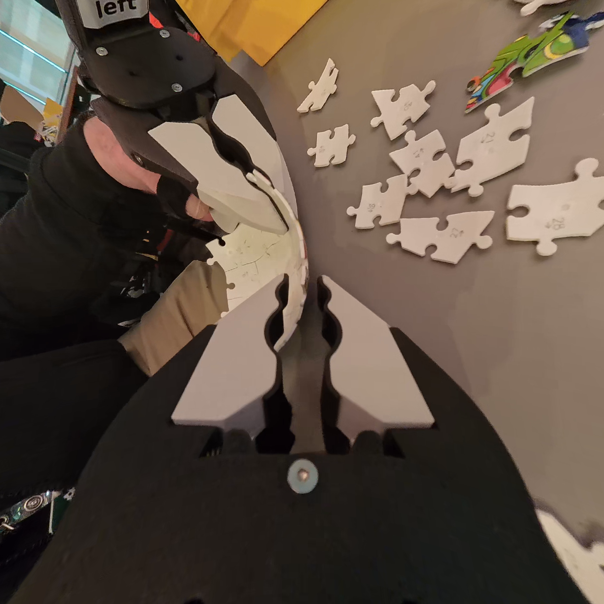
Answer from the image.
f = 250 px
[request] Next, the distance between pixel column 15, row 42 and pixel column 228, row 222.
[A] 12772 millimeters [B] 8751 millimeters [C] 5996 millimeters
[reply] C
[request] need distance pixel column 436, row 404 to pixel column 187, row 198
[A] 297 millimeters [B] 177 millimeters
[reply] B
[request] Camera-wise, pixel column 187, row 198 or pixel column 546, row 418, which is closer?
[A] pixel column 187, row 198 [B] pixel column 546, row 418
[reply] B
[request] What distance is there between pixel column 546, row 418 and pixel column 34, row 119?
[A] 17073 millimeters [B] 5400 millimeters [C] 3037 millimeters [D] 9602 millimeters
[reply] C
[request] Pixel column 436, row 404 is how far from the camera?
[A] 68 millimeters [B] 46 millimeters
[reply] A
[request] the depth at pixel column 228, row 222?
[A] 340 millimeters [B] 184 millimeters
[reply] B
